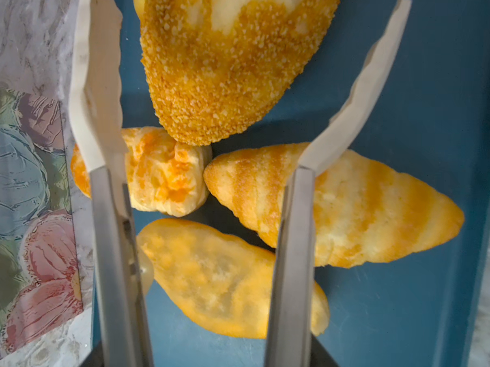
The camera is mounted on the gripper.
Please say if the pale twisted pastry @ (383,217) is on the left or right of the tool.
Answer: Right, judging by the image.
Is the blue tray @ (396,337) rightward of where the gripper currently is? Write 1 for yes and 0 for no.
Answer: 1
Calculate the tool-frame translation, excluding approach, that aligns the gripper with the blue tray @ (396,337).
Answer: The gripper should go 119 millimetres to the right and 71 millimetres down.
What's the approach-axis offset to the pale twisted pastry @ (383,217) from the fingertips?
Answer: About 52 millimetres along the axis.
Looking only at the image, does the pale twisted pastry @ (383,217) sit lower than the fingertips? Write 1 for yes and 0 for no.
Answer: 0.
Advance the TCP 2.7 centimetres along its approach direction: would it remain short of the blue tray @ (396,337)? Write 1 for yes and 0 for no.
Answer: 1
